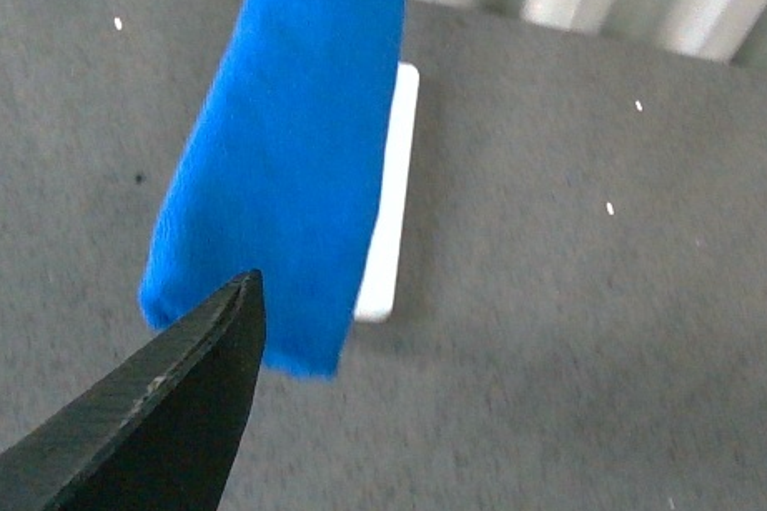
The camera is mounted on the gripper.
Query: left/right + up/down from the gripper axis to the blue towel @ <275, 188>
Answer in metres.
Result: 0.091 metres to the left, 0.086 metres down
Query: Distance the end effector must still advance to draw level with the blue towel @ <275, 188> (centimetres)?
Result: 16.5 centimetres
